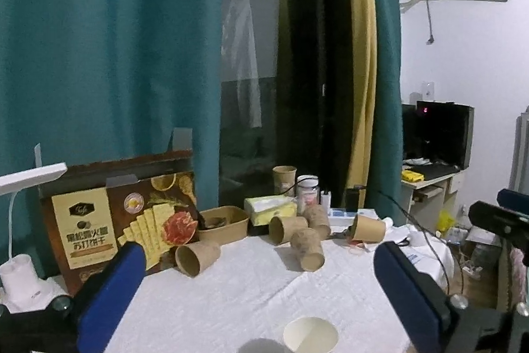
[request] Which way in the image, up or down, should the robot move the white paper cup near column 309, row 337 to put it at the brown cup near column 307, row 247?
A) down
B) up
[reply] B
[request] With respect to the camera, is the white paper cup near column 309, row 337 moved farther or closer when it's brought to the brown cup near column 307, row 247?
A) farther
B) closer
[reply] A
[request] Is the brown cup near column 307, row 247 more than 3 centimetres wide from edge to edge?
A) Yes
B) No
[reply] A
